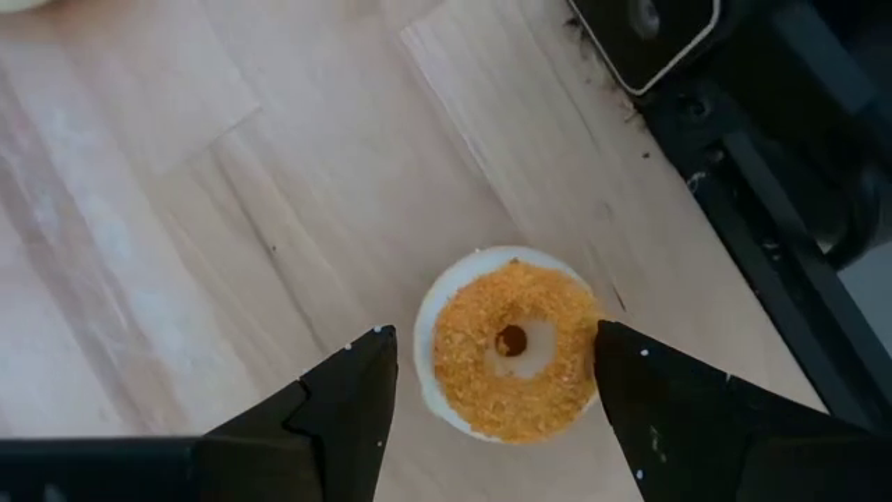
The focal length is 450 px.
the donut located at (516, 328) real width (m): 0.036
